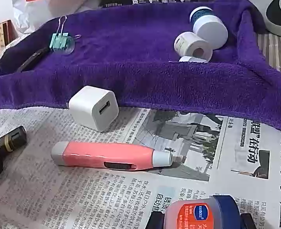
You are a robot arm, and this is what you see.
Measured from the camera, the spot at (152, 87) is 0.19 m away.
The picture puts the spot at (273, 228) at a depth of 0.10 m.
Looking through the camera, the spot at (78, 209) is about 0.14 m away.
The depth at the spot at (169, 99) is 0.19 m.
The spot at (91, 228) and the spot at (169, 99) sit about 0.11 m from each other.
